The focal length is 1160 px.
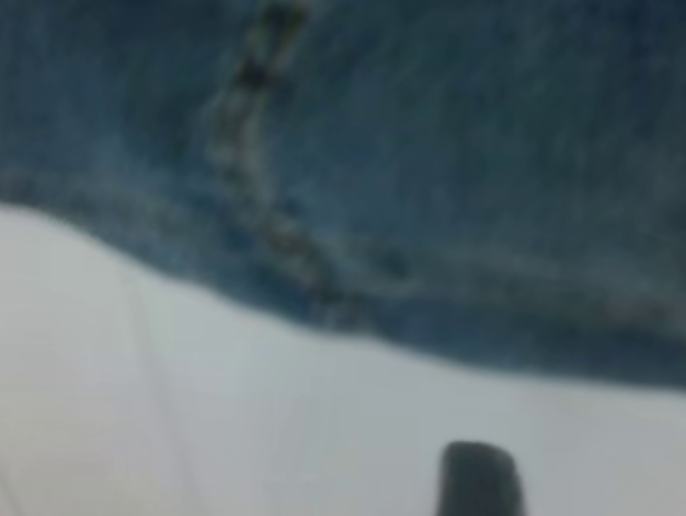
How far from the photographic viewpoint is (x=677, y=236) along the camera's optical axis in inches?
6.09

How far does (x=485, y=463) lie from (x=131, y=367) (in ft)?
0.573

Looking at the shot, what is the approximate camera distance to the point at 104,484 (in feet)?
1.067

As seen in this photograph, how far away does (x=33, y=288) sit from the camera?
28.6 centimetres

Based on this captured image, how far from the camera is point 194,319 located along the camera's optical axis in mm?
253

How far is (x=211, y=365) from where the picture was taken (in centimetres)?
26.0

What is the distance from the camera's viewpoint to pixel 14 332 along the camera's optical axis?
0.305m

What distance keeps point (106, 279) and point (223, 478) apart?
58mm

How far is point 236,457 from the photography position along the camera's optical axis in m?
0.275

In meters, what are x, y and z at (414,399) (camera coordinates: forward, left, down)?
(0.224, -0.014, 0.027)

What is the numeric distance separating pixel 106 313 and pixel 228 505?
58 mm

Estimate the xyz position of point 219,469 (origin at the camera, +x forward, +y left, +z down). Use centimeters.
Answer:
(28.3, 3.0, 5.1)

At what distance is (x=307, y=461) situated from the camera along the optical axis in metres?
0.258

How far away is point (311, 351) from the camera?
0.235 m

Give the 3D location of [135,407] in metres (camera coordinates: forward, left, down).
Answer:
(0.291, 0.051, 0.037)

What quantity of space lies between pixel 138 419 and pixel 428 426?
9.5 cm
